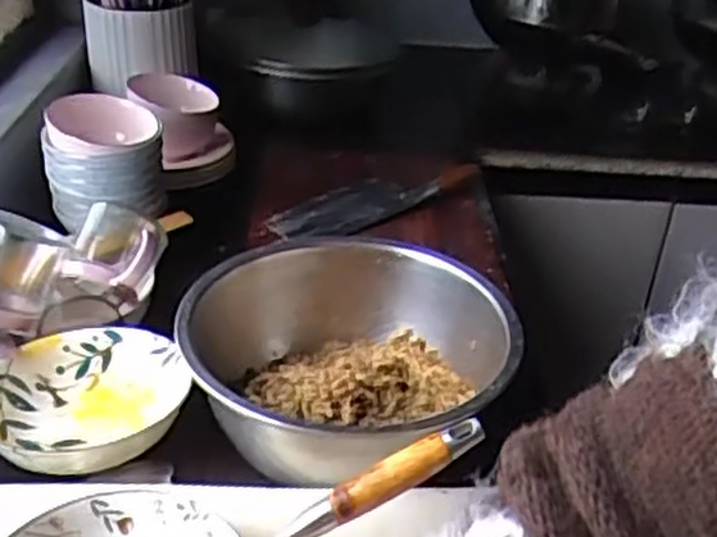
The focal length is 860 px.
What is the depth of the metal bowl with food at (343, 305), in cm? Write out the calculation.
Endpoints: (174, 339), (523, 339)
True size ≈ 31.1 cm
Size in pixels = 523 − 174 = 349 px
Depth = focal length × true size ÷ size in pixels = 860 × 31.1 ÷ 349 = 76.6 cm
